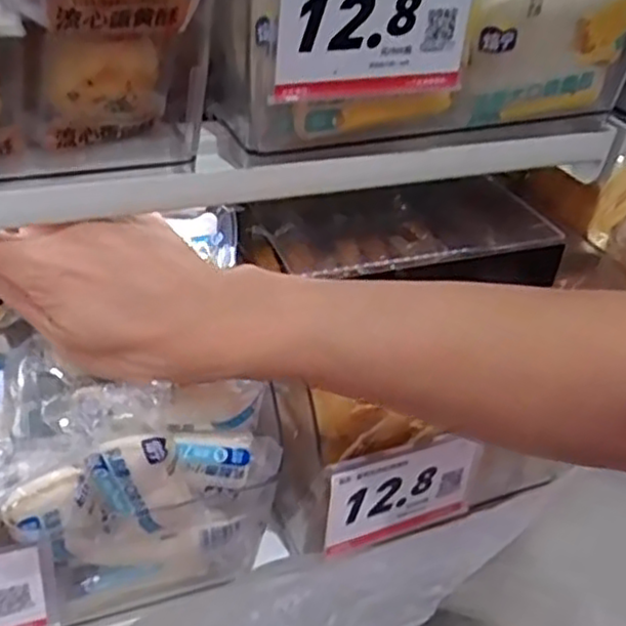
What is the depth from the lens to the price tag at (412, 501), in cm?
42.5
